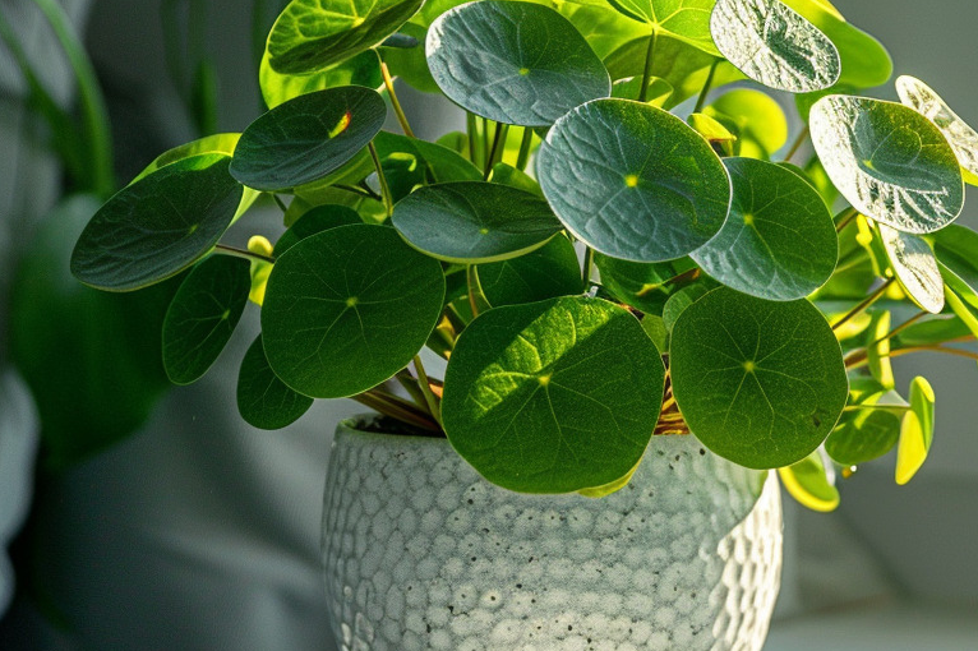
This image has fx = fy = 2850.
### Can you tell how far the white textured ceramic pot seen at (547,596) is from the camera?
913 millimetres

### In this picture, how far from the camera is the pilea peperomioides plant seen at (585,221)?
820 millimetres

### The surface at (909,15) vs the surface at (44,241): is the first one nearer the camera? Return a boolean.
false

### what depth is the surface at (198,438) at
1191 millimetres

